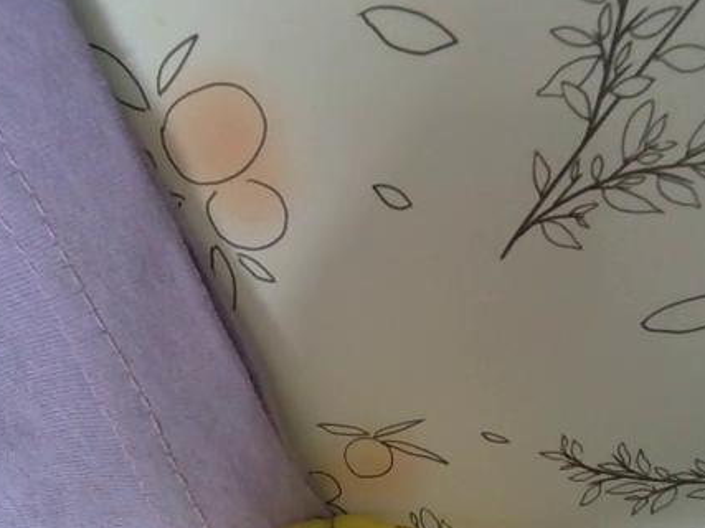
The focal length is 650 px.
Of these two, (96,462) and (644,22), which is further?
(96,462)

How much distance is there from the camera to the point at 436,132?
7.1 cm

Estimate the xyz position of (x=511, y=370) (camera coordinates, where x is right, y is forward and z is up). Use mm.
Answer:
(19, 79, -13)

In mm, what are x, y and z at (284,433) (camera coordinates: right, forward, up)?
(-9, 86, -23)

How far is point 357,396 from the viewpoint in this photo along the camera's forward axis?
83mm

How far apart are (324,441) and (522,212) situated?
0.039 m

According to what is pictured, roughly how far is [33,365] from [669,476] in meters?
0.084

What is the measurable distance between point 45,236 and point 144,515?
42 mm

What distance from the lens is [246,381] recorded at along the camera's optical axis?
8.3 cm

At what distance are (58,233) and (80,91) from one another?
0.017m

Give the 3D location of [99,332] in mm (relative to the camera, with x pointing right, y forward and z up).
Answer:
(-33, 82, -9)

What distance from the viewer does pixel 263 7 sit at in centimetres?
6.9

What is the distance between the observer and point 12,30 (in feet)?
0.233

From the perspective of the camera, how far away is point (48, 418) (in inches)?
3.42

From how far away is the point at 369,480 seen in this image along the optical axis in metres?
0.087

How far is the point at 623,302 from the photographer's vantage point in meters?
0.075

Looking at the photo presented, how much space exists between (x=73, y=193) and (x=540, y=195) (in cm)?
5.4

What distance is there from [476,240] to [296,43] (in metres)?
0.029

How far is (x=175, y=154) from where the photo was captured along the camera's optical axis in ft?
0.245
